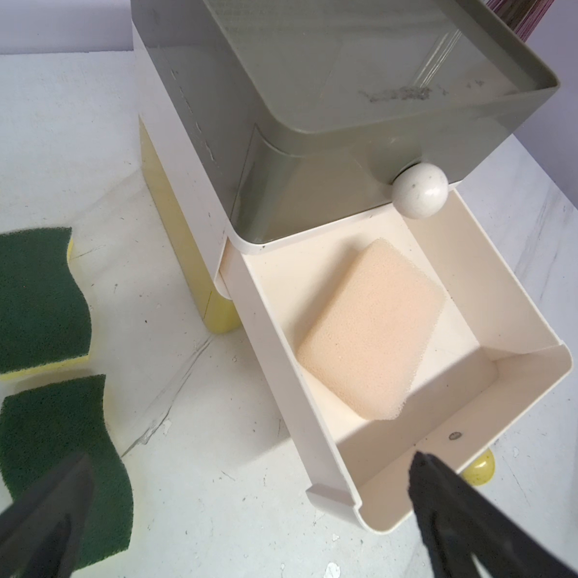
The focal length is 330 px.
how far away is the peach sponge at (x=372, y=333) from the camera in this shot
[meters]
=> Approximately 0.232 m.
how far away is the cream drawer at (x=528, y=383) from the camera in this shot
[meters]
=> Approximately 0.237 m.
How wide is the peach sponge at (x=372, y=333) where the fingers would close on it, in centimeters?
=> Approximately 7.6 cm.
